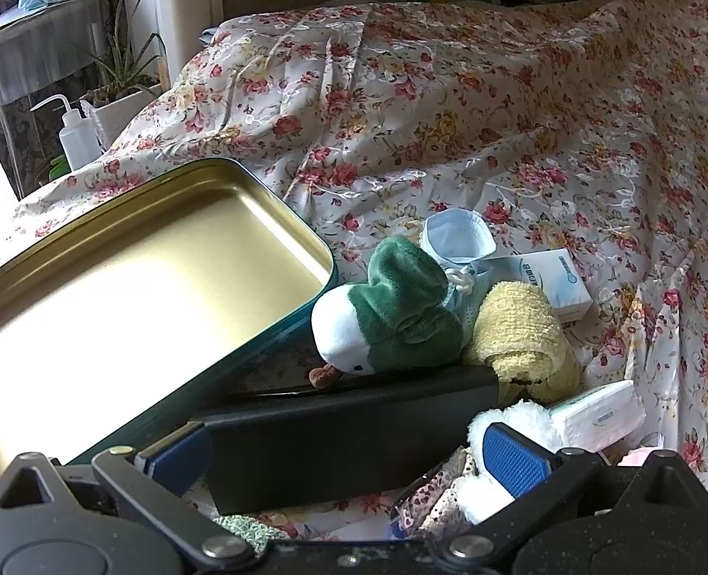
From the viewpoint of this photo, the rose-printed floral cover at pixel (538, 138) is 39.2 centimeters away.
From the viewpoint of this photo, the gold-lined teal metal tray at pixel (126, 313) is 27.1 centimeters away.
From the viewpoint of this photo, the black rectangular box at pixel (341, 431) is 19.7 centimeters away.
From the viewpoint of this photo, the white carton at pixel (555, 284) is 26.1 centimeters away.
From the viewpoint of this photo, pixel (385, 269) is 20.8 centimeters away.
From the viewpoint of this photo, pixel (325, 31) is 37.2 centimeters away.
